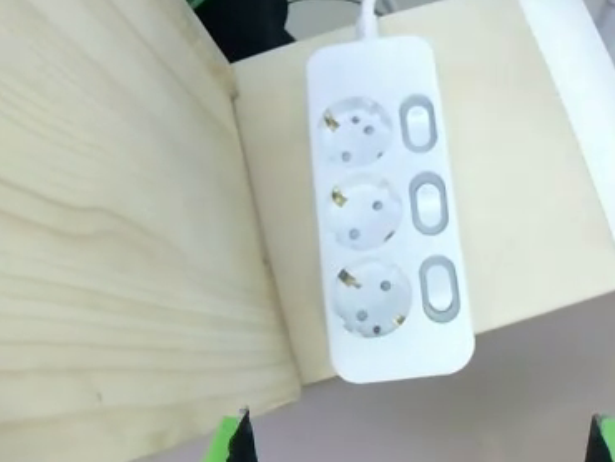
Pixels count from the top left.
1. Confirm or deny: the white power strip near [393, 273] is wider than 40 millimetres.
Yes
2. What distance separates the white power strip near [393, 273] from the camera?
Its depth is about 287 millimetres.
